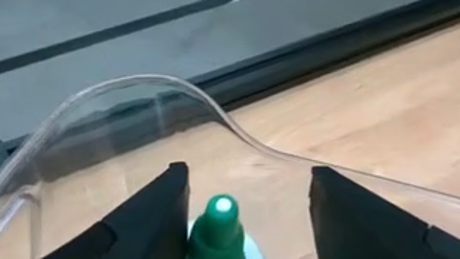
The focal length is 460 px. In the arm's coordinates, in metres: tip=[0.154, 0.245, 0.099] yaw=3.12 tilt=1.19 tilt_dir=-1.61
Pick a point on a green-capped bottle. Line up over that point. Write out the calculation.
Green-capped bottle: pixel (220, 256)
Going straight down, the gripper lands: below the picture
Offset right in the picture ≈ -0.007 m
Offset up in the picture ≈ -0.017 m (measured in the arm's xy plane; from this camera angle, the point appears above the landing spot)
Picture right, in the arm's axes = (cos(yaw), sin(yaw)) = (cos(3.12), sin(3.12)) = (-1.000, 0.022)
Picture up, in the arm's axes = (-sin(yaw), cos(yaw)) = (-0.022, -1.000)
Move = offset right × picture right + offset up × picture up = -0.007 × (-1.000, 0.022) + (-0.017) × (-0.022, -1.000) = (0.007, 0.017) m
Target = tip + move = (0.154, 0.245) + (0.007, 0.017) = (0.161, 0.262) m
Distance to move = √(0.007² + 0.017²) = 0.018 m
Lined up already (within 0.02 m)? 0.018 < 0.02, so yes
